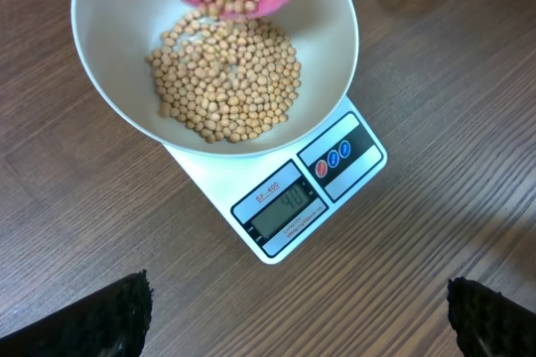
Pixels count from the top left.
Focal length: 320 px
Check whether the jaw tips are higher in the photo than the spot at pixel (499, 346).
Yes.
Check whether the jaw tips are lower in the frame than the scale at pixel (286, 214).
Yes.
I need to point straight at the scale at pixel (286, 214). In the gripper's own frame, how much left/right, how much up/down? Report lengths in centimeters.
Left: 1.8 centimeters, then down: 7.5 centimeters.
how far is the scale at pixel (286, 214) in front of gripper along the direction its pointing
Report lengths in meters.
Approx. 0.161 meters.
